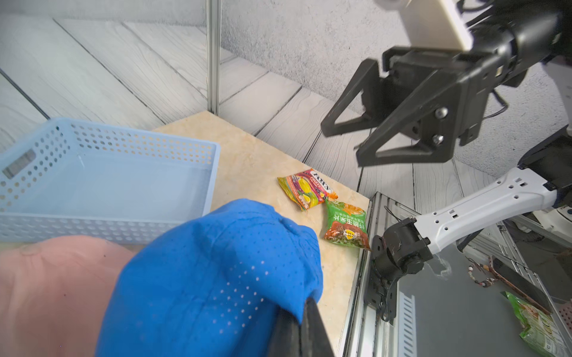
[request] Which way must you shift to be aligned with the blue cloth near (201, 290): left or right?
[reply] left
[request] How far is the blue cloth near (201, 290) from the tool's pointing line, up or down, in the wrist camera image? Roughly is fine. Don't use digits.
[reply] up two centimetres
